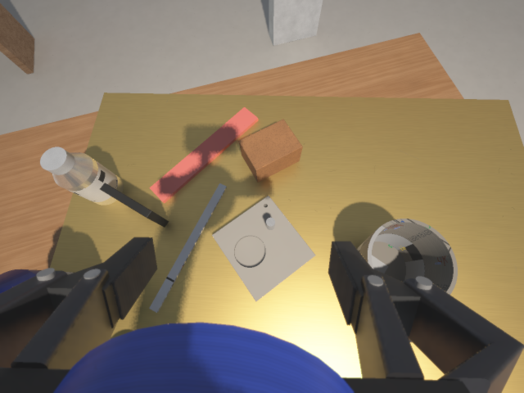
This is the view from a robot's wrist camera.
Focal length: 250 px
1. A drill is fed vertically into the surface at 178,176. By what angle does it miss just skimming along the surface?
Around 90 degrees.
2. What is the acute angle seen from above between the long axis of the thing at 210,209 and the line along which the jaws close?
Around 66 degrees.
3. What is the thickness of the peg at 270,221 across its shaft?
Around 1.2 cm.
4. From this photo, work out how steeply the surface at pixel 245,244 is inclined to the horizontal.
Around 1 degree.
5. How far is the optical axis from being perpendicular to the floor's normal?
Around 71 degrees.
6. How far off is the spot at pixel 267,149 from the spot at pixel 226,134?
Around 9.0 cm.
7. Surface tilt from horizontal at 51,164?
Around 0 degrees.
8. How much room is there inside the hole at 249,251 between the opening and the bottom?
Around 0.6 cm.
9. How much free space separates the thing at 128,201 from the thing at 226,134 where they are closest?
Around 1.9 cm.
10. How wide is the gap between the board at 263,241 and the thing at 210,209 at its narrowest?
Around 1.7 cm.
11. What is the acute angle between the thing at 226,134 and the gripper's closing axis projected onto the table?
Around 47 degrees.
